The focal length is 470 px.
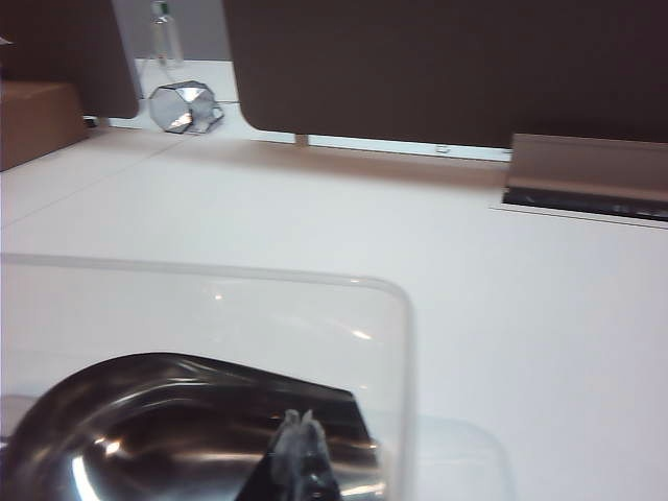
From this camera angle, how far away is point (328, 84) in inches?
26.25

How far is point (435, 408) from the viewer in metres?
0.29

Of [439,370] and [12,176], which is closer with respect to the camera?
[439,370]

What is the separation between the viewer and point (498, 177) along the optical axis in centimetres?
61.3

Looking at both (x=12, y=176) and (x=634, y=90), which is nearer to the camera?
(x=634, y=90)

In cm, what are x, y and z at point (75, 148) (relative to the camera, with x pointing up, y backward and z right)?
(16.4, -78.1, -43.3)

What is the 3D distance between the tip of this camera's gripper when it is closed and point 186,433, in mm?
152

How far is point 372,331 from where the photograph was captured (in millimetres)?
357

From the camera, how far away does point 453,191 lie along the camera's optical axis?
0.58 meters

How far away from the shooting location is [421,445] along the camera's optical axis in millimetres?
270

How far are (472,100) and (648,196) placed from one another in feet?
0.76

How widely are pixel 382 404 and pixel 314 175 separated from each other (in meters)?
0.40

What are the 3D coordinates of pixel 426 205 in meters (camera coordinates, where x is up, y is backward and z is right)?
(0.051, -0.550, 0.100)

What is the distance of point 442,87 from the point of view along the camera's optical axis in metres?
0.61

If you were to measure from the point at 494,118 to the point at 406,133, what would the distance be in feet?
0.39

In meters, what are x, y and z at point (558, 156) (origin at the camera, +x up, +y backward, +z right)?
(0.112, -0.576, 0.264)

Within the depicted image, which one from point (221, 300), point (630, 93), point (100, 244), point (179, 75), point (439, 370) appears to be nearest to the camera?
point (439, 370)

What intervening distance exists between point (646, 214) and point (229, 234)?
17.45 inches

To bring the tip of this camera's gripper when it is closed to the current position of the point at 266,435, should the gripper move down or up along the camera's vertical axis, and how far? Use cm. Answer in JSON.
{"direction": "down", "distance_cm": 5.3}

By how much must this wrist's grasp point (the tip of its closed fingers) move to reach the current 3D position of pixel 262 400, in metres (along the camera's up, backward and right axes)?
(-0.039, -0.144, -0.030)

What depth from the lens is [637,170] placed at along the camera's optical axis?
1.813ft

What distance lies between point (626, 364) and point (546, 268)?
0.12 meters

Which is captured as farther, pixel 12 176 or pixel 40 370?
pixel 12 176

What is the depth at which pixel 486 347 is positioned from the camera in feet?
1.11

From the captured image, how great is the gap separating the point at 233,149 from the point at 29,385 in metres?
0.50

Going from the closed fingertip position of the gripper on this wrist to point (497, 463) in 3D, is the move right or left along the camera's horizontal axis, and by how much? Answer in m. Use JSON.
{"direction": "right", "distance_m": 0.094}

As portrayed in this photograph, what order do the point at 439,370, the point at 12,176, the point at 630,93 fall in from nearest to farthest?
the point at 439,370 → the point at 630,93 → the point at 12,176
